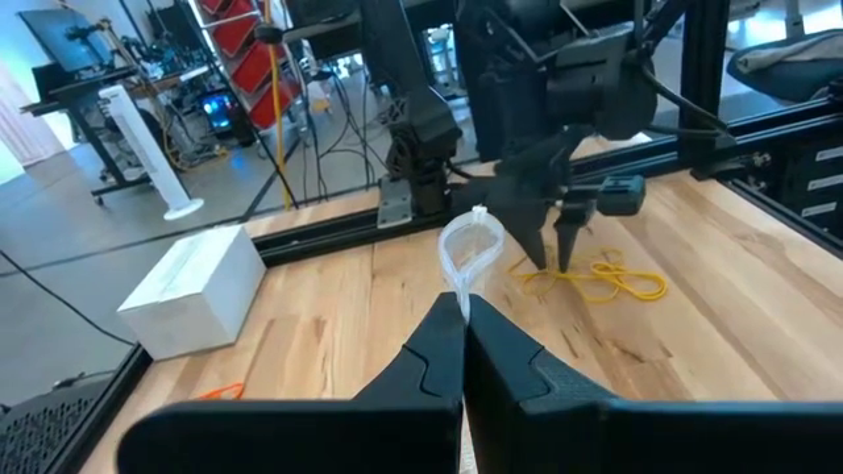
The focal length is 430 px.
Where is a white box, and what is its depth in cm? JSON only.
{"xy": [182, 311], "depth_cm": 46.2}
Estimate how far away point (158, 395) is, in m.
0.449
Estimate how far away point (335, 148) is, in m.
3.345
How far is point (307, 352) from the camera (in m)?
0.452
